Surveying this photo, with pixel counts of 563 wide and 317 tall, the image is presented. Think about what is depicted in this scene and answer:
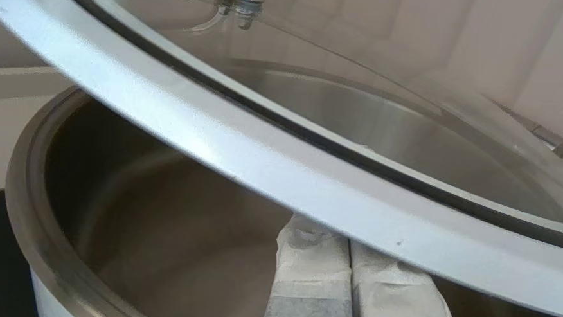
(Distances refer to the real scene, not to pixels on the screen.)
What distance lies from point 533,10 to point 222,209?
315mm

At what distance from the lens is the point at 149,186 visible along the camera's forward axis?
0.334m

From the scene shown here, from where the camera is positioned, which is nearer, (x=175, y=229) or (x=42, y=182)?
(x=42, y=182)

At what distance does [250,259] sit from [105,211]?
110 millimetres

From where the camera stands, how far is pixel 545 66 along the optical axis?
342 millimetres

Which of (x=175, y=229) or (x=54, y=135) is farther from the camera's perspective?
(x=175, y=229)

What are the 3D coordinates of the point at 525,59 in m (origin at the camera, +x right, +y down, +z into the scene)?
(0.214, -0.087, 0.353)

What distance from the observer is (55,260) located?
5.99 inches

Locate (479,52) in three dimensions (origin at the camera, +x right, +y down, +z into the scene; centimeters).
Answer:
(18.7, -10.0, 38.4)

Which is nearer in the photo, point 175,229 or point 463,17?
point 175,229

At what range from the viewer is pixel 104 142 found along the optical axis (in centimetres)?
28.9

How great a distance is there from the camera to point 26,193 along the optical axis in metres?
0.182

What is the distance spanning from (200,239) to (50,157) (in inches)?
5.42

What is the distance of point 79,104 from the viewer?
0.812 ft

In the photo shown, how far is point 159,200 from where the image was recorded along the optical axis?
0.333 meters

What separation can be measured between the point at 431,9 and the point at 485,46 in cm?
7.1

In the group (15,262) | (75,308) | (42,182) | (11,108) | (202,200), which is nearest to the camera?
(75,308)

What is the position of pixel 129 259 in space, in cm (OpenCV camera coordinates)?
(-10.4, 7.0, 28.8)

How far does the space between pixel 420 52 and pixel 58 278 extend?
1.286 feet

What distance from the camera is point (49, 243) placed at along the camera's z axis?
159 mm

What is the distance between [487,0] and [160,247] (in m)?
0.354

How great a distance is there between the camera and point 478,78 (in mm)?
386

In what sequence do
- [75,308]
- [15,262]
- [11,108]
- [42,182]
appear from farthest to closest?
[11,108] > [15,262] > [42,182] > [75,308]
